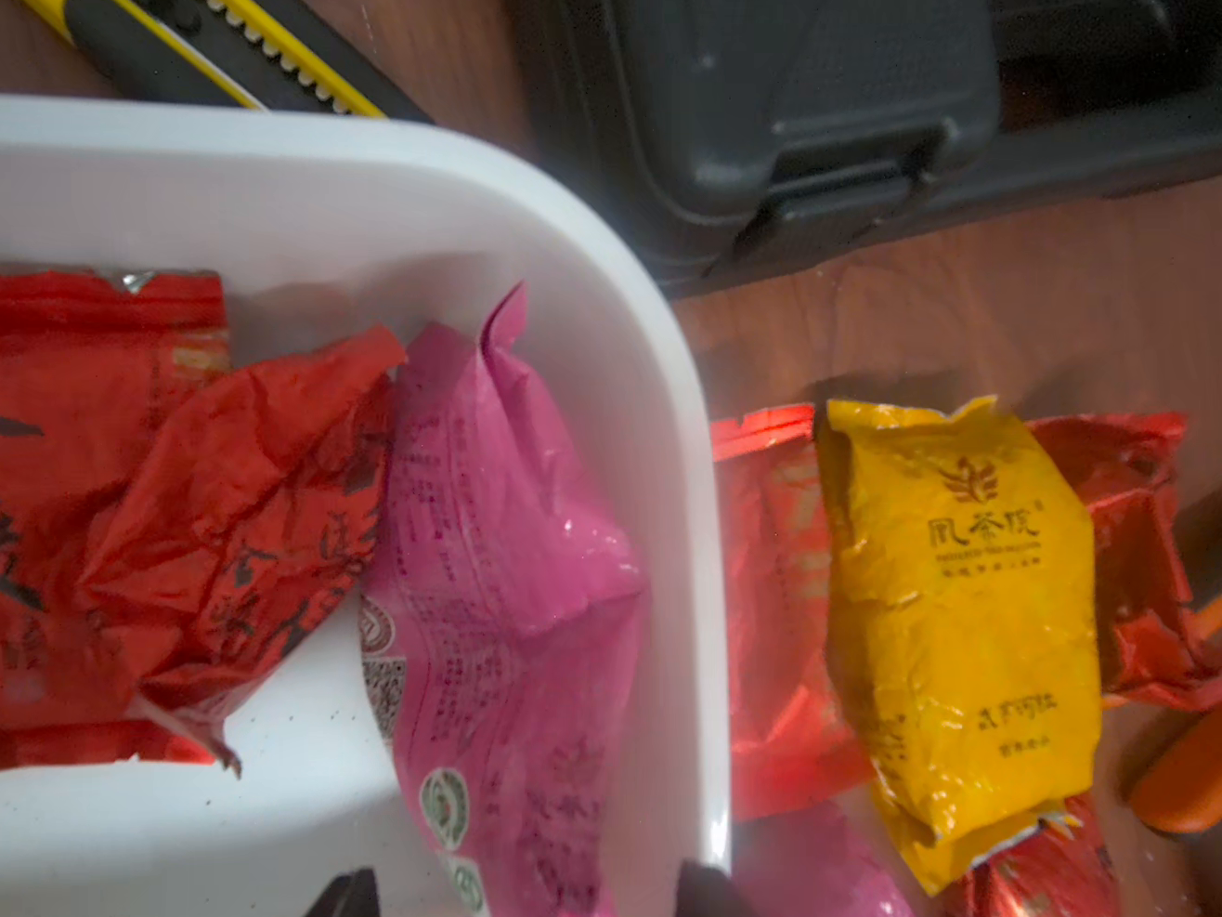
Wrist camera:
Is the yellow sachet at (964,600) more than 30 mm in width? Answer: Yes
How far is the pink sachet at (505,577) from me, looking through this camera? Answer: 111 mm
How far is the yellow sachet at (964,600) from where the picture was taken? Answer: 150 mm
